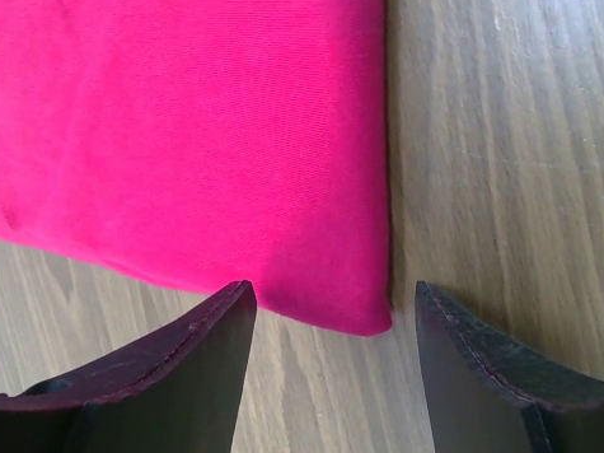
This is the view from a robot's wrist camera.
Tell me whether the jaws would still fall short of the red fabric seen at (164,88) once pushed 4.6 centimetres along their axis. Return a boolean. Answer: true
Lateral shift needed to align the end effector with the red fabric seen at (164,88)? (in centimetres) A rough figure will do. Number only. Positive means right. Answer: -6
